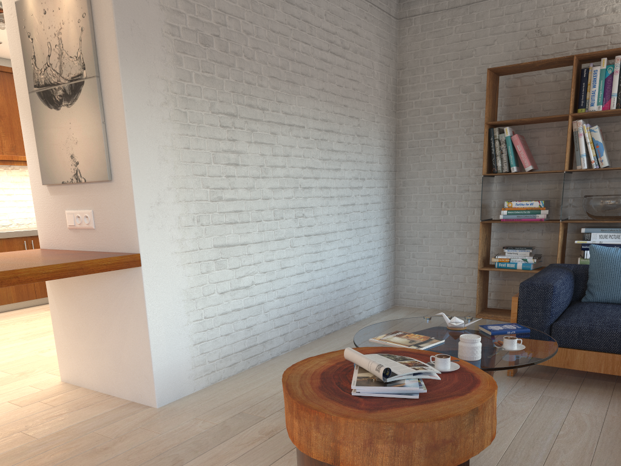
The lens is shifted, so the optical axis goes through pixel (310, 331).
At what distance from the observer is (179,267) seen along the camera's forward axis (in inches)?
125

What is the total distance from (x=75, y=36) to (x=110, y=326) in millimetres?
1585

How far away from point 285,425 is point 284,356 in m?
1.28

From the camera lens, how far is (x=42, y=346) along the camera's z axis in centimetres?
462

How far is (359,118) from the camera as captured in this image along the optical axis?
473 cm

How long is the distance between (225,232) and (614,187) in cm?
331

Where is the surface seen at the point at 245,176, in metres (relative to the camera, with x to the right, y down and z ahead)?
(-0.44, -1.05, 3.57)

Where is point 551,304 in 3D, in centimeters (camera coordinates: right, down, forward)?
(148, -16, 325)

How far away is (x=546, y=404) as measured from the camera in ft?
9.91

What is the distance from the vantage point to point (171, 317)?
3159 mm

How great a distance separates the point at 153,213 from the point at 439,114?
334 centimetres

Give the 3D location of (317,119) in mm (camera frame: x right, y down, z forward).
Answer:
(55, -1677, 4188)

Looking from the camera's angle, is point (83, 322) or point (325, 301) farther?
point (325, 301)

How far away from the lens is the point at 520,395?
3.16 meters

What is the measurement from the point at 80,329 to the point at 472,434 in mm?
2590

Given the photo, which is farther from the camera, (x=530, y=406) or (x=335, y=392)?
(x=530, y=406)

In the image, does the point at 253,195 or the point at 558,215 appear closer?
the point at 253,195

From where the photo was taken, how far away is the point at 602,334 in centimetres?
312

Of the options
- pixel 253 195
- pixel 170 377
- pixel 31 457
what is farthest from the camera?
pixel 253 195

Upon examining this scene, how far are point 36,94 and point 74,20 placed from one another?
54cm

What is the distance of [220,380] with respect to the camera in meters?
3.58

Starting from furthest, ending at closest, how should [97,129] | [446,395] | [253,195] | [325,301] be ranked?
1. [325,301]
2. [253,195]
3. [97,129]
4. [446,395]

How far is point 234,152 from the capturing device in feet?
11.3
